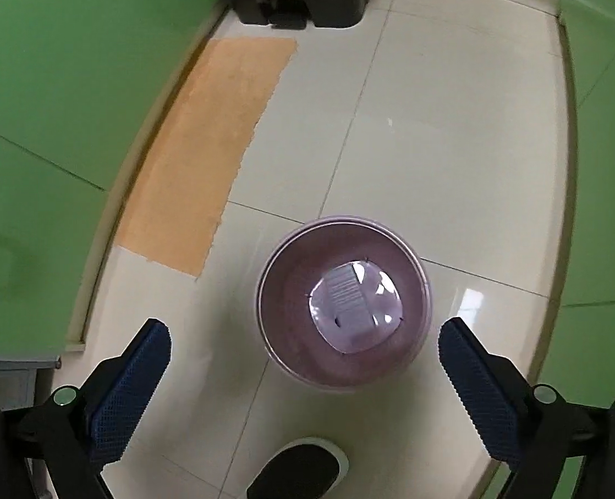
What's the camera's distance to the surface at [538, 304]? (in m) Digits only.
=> 0.500
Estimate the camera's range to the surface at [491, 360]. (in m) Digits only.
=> 0.083
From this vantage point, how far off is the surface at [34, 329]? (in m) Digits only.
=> 0.539
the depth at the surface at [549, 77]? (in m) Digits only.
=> 0.553
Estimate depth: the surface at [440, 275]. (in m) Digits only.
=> 0.554
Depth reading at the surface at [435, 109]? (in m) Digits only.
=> 0.607
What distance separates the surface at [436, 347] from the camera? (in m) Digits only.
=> 0.534
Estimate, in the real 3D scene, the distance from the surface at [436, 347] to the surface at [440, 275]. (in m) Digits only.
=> 0.125
